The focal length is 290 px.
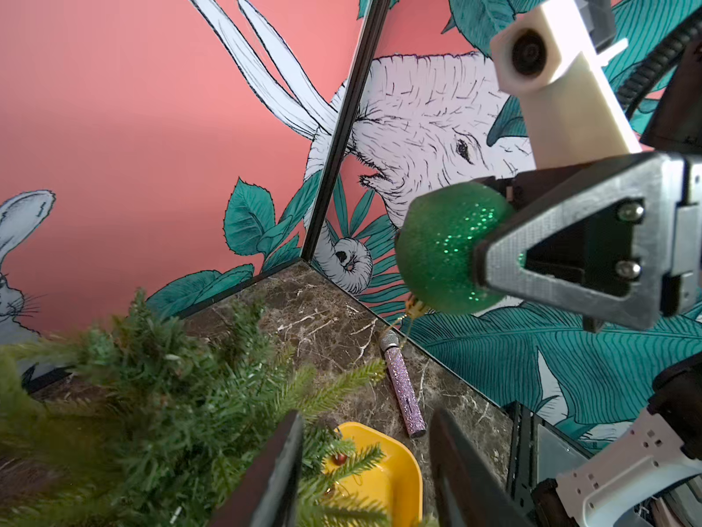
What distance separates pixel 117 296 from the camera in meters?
0.55

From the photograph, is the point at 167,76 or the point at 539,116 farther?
the point at 167,76

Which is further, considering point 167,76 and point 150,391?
point 167,76

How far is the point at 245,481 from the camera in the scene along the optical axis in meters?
0.07

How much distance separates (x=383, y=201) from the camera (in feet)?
2.65

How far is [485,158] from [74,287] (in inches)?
31.07

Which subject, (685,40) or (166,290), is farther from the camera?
(166,290)

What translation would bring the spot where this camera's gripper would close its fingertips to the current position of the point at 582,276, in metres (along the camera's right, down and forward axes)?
(0.088, -0.043, 0.018)

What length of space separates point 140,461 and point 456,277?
0.18 m

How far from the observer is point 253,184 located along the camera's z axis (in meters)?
0.68

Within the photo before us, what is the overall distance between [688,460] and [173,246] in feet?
2.62

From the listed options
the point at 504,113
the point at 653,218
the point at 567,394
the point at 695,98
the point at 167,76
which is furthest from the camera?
the point at 567,394

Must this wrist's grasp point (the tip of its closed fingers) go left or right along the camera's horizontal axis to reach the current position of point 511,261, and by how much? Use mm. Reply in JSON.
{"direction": "right", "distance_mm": 50}

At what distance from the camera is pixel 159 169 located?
50.0 centimetres

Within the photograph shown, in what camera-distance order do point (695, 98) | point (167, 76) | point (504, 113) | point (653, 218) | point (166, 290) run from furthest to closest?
point (166, 290) > point (504, 113) > point (167, 76) > point (695, 98) > point (653, 218)

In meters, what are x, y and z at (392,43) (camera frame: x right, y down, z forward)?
(0.097, -0.480, 0.669)

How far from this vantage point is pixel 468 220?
0.358ft

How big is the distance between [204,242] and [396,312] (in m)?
0.55

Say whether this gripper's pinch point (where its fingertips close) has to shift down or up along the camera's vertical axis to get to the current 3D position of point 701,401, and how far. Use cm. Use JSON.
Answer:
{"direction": "down", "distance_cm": 9.0}

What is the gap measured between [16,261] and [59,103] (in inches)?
8.11

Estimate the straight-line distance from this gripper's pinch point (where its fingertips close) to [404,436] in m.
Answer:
0.58

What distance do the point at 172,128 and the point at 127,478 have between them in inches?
18.84

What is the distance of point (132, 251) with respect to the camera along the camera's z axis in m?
0.53

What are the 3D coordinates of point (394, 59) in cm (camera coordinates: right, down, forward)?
(10.4, -44.9, 67.7)

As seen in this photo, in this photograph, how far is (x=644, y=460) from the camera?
0.34m

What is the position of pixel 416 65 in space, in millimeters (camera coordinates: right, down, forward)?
(150, -423, 655)

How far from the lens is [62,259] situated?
456 mm
